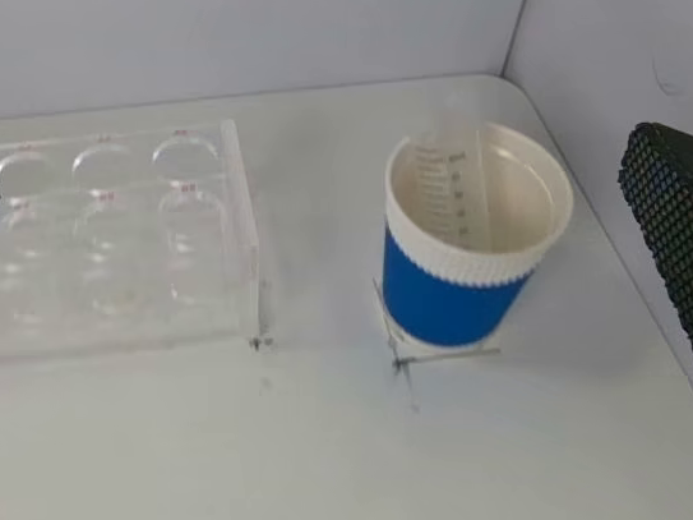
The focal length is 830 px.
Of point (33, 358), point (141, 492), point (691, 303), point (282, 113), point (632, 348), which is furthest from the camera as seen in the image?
point (282, 113)

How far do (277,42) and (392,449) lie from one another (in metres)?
0.245

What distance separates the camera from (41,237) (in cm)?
39.6

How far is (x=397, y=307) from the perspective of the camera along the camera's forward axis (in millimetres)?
395

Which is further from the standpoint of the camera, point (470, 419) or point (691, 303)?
point (470, 419)

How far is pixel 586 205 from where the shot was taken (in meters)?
0.482

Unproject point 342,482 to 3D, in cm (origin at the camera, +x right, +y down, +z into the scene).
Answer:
(-0.3, 9.4, 36.7)

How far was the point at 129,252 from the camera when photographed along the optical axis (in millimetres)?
391

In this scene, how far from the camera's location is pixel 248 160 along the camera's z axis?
18.81 inches

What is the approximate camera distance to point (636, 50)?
416 millimetres

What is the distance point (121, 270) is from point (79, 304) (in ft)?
0.083

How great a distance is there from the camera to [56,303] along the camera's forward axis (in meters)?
0.381

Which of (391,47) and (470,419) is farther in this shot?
(391,47)

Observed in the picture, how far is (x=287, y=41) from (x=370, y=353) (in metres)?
0.198

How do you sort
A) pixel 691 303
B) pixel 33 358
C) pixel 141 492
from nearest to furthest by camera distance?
pixel 691 303
pixel 141 492
pixel 33 358

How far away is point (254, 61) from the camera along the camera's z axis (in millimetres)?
495

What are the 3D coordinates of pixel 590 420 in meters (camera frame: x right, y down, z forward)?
(0.108, 0.072, 0.400)

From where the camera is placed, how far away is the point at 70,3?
429mm

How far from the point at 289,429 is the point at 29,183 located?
0.577 ft

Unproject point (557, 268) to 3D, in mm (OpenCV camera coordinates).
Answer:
(108, 4, 453)

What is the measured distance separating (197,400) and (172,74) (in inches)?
8.16

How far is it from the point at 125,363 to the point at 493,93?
0.948ft

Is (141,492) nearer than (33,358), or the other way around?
(141,492)
